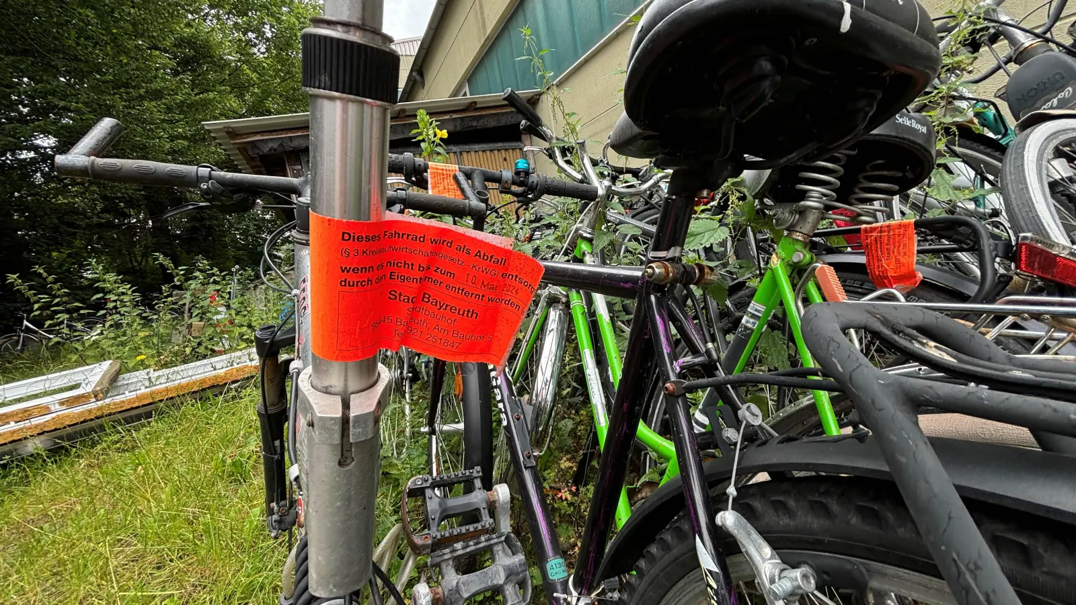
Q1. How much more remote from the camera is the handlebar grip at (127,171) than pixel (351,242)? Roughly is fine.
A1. approximately 247 mm

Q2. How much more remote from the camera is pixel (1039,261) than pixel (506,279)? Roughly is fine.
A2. approximately 191 mm

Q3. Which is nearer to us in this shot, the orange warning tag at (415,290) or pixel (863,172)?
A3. the orange warning tag at (415,290)

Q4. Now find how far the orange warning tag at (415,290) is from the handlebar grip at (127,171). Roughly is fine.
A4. approximately 400 mm

